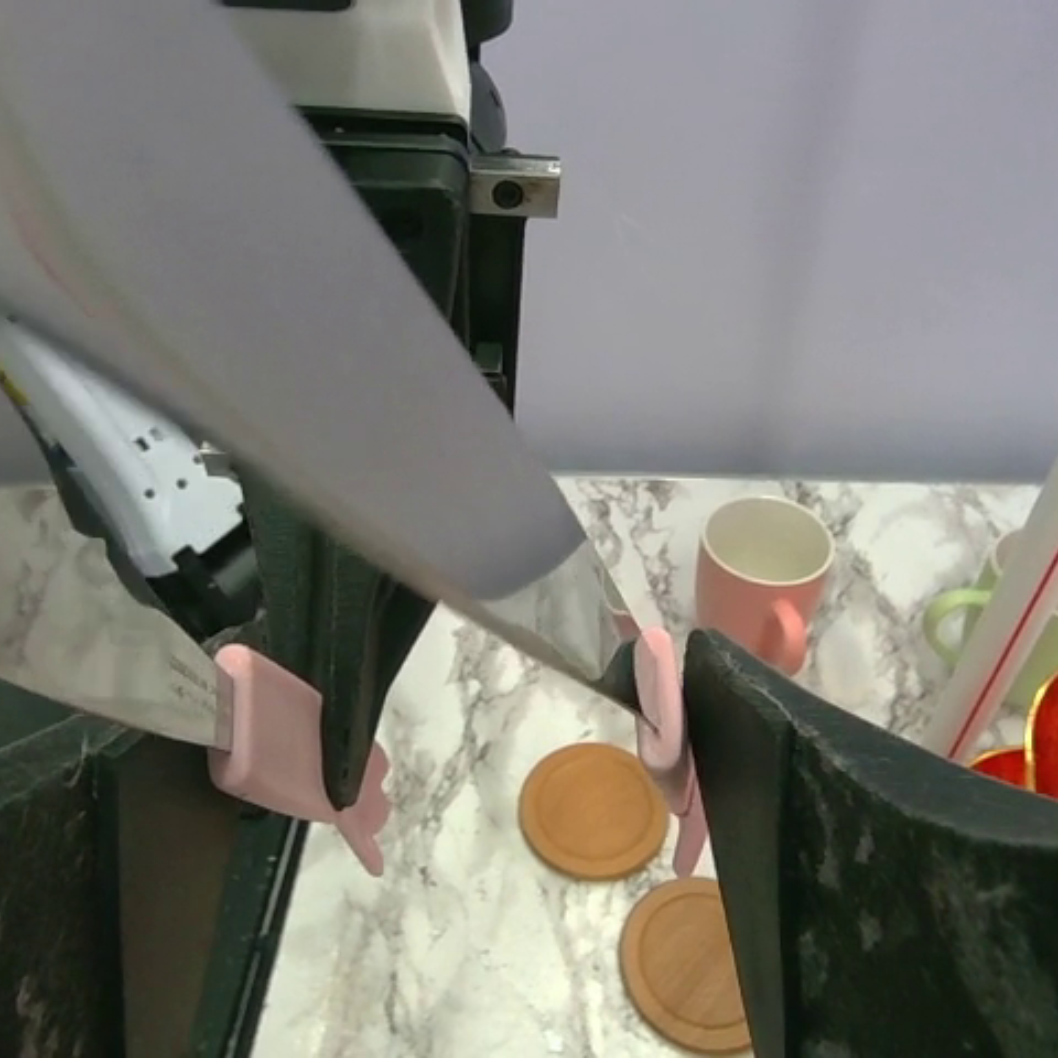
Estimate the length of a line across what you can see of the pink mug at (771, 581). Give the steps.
True size ≈ 7.5 cm
Endpoints: (699, 560), (820, 596)
Size in pixels = √((820 - 699)² + (596 - 560)²) = 126 px
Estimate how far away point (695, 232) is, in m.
0.649
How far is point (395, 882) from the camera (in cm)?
49.8
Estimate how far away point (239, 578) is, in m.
0.493
